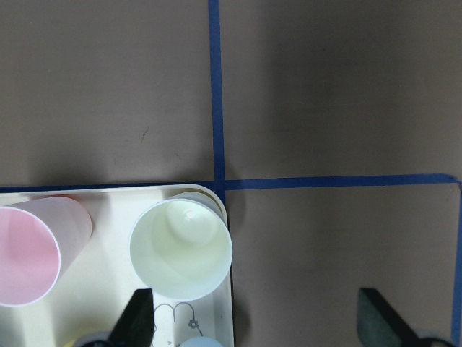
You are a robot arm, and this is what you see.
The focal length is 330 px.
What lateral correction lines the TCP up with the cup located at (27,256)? left: 7.7 in
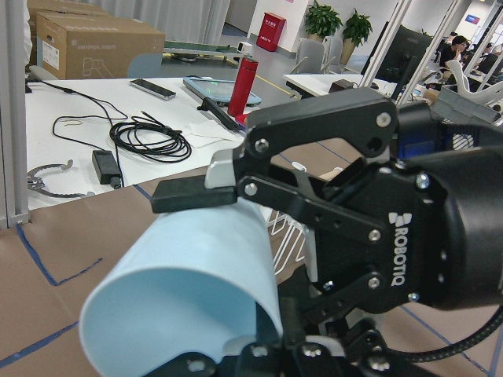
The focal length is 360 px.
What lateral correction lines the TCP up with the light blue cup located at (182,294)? left: 1.9 in
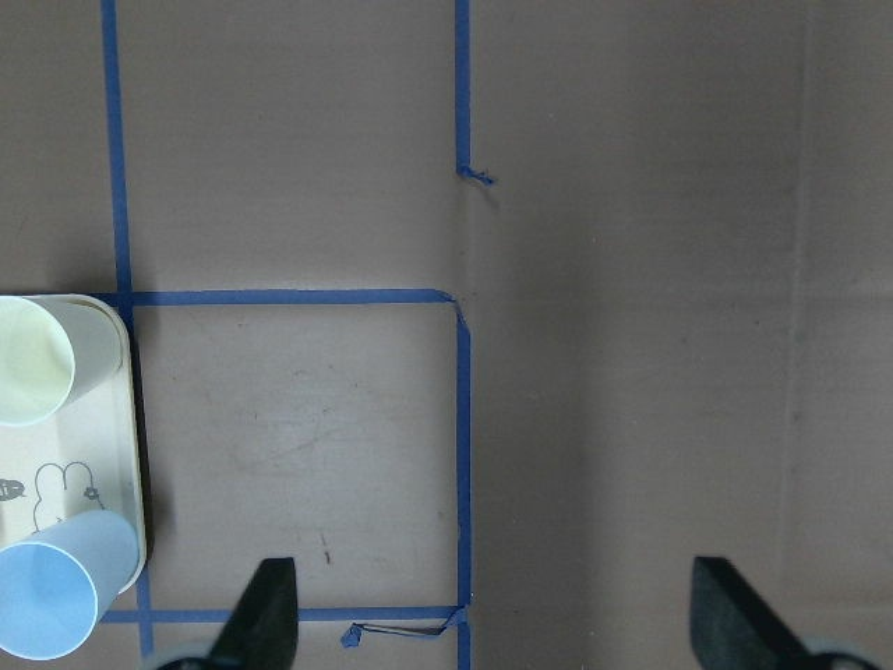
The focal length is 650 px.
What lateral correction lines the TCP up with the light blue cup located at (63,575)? left: 11.5 in
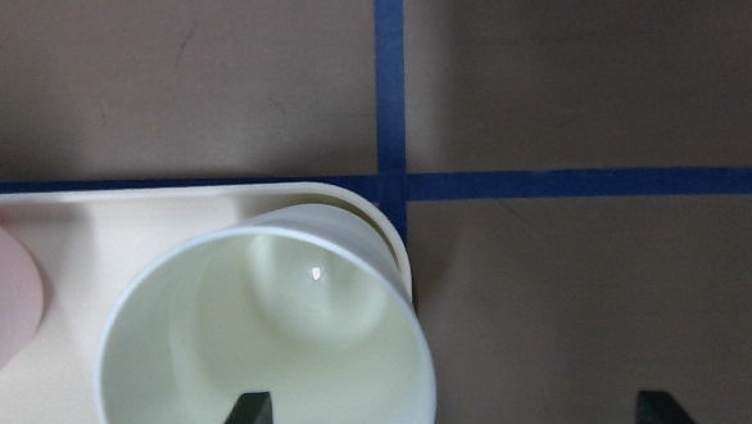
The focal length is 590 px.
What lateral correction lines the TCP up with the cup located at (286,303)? left: 2.3 in
